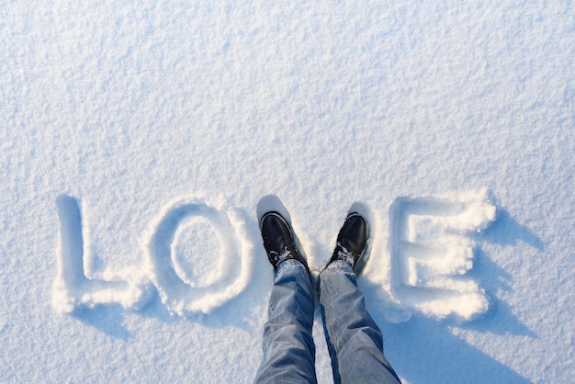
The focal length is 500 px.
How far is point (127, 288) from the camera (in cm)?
192.9
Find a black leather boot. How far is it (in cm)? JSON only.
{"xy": [351, 240], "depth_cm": 189.7}
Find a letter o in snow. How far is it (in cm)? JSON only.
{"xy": [222, 262], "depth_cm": 191.0}
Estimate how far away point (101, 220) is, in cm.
192.5
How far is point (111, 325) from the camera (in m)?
1.934
